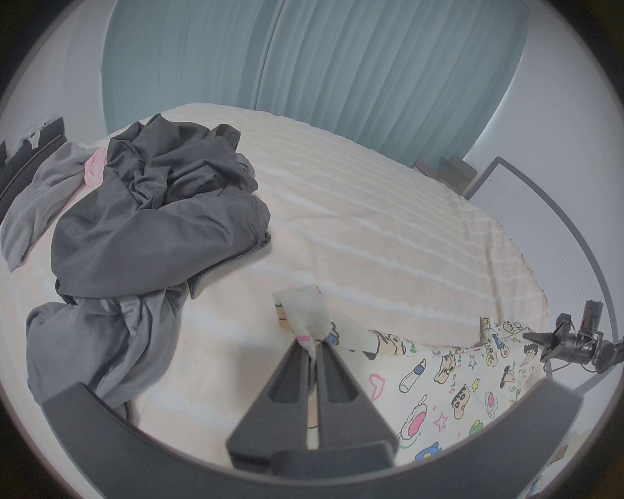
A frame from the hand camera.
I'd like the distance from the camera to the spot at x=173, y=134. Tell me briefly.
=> Roughly 6.0 inches from the viewpoint.
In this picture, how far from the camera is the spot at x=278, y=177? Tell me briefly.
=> The spot at x=278, y=177 sits about 12.7 inches away.
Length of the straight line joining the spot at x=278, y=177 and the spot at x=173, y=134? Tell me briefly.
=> The distance is about 8.0 inches.
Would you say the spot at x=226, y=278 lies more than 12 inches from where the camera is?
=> no
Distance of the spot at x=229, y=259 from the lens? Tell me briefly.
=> Estimated at 5.8 inches.
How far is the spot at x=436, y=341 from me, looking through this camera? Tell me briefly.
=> It's 7.2 inches away.
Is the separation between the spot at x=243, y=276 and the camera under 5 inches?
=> no
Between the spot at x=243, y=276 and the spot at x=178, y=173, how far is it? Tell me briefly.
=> Approximately 5.6 inches.
